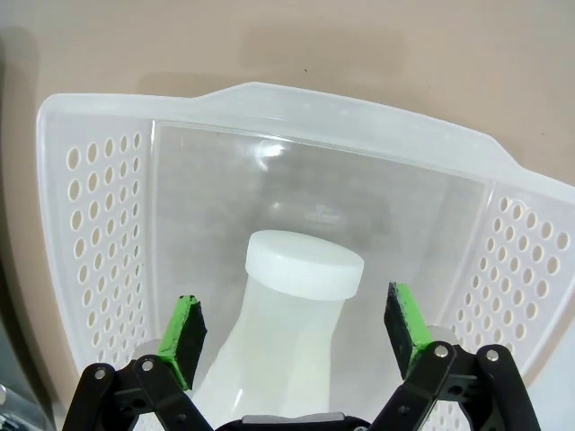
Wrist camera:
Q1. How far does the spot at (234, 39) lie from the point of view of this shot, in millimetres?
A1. It's roughly 139 mm from the lens.

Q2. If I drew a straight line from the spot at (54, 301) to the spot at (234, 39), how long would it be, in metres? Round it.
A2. Straight line: 0.22 m.

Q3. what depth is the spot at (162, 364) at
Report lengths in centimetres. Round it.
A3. Maybe 9 cm.

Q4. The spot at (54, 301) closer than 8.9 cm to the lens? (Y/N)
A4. N

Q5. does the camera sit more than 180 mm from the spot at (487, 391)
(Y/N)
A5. N

